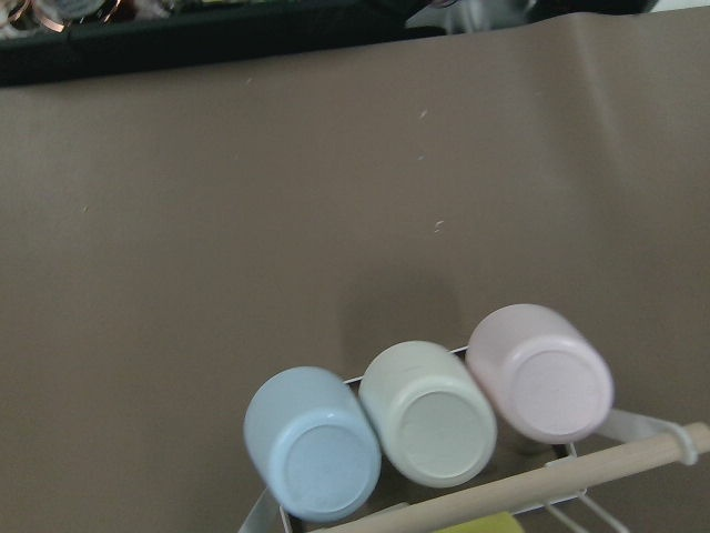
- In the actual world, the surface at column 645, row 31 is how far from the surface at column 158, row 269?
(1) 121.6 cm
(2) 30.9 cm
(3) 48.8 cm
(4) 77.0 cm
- 3
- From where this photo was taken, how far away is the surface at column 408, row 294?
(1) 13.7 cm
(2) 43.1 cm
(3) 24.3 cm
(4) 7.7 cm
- 2
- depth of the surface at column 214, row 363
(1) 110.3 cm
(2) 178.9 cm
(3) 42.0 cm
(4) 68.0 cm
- 3
